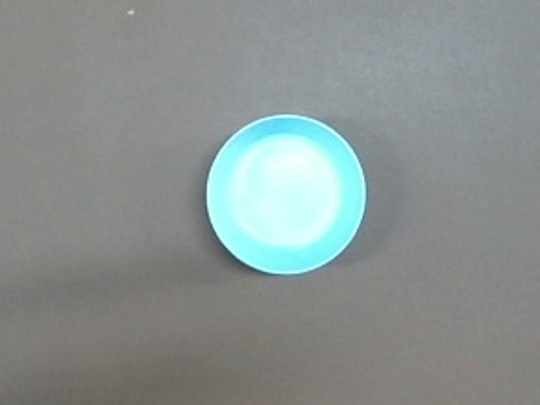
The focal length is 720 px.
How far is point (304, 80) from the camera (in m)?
0.566
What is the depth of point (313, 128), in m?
0.552
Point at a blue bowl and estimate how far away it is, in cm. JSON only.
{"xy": [283, 196], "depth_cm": 57.6}
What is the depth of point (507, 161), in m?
0.573
